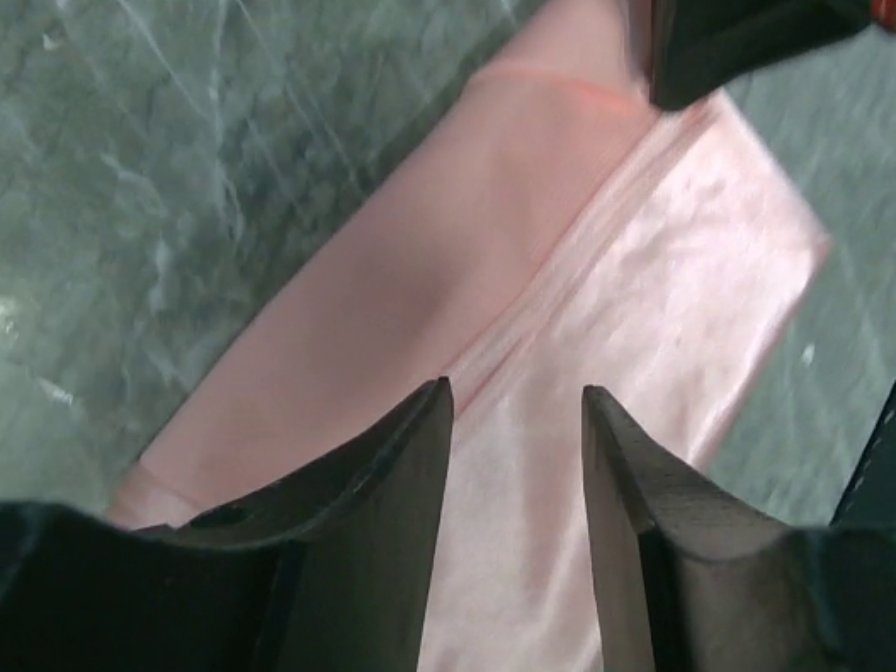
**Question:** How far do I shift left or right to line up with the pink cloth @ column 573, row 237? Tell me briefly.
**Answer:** Around 1.7 centimetres to the right.

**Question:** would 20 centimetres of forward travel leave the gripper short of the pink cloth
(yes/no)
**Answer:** no

